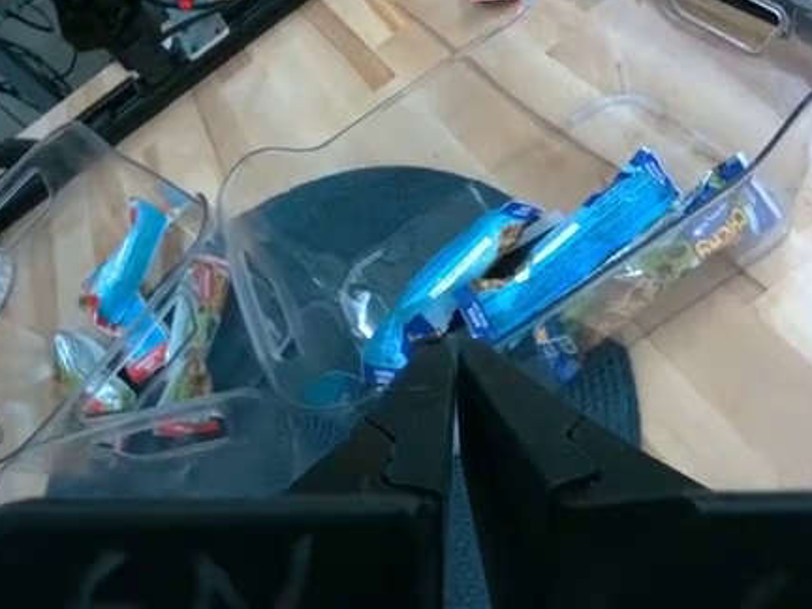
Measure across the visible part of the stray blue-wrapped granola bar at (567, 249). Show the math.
Actual span: about 12.9 cm
Endpoints: (468, 326), (666, 173)
Span in the image = sqrt((666 - 468)^2 + (326 - 173)^2) = 250 px
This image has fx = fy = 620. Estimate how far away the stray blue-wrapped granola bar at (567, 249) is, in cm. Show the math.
Distance from the camera = focal length * actual span / span in the image = 620 * 12.9 / 250 = 32.0 cm
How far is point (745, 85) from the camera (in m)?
0.346
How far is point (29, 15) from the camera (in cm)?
157.5
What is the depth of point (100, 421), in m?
0.283
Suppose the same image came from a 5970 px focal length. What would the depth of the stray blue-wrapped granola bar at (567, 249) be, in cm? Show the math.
Distance from the camera = focal length * actual span / span in the image = 5970 * 12.9 / 250 = 308.1 cm
